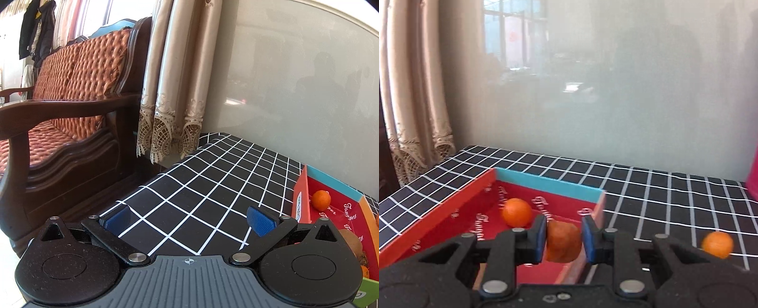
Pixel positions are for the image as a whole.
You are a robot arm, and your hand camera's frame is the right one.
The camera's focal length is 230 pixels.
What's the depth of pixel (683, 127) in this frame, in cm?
~43.1 centimetres

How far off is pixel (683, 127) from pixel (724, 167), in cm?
~13.2 centimetres

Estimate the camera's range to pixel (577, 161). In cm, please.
~49.0 centimetres

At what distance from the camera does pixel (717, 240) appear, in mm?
~213 millimetres

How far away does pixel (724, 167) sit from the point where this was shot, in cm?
~41.8 centimetres

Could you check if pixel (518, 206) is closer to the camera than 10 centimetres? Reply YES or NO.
NO

